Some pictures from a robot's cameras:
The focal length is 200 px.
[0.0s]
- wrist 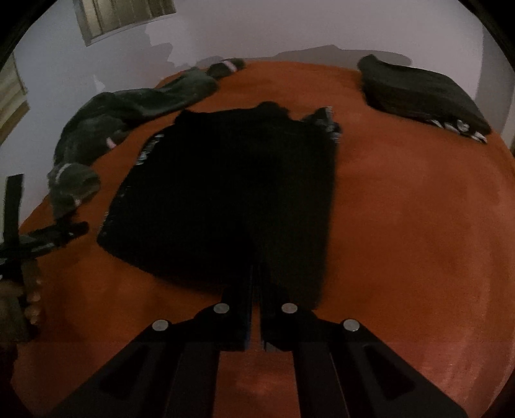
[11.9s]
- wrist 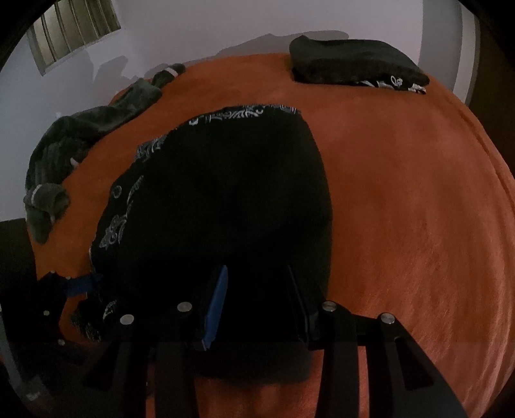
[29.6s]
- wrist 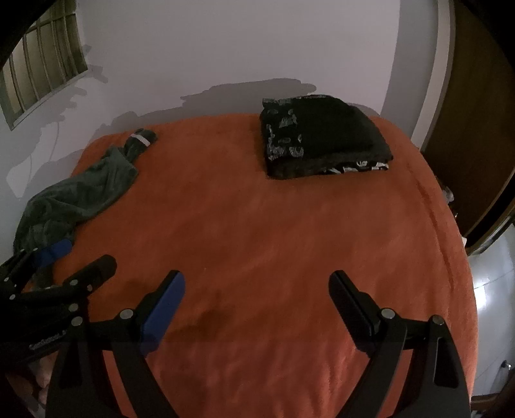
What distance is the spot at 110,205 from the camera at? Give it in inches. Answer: around 16.6 in
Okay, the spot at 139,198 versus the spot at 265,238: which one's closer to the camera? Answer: the spot at 265,238
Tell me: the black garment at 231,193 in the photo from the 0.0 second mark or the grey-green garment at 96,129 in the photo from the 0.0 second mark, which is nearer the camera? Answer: the black garment
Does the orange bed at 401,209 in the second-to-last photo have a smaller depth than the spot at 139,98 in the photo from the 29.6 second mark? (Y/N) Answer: Y
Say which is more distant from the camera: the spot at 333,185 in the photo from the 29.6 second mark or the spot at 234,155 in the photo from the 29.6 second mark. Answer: the spot at 234,155 in the photo from the 29.6 second mark
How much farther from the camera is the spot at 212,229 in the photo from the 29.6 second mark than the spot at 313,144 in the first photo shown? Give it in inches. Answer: 6.6 in
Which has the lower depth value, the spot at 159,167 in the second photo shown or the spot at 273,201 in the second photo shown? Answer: the spot at 273,201 in the second photo shown
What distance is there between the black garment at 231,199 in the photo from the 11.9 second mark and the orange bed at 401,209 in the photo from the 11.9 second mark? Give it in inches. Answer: around 6.8 in
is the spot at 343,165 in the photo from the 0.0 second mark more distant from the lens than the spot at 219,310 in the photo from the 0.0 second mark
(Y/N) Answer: Y
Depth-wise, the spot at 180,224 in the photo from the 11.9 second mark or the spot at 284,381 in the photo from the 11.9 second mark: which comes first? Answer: the spot at 284,381 in the photo from the 11.9 second mark
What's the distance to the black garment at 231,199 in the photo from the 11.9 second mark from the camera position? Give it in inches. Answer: around 7.3 in
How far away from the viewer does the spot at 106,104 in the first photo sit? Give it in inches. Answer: around 15.4 in
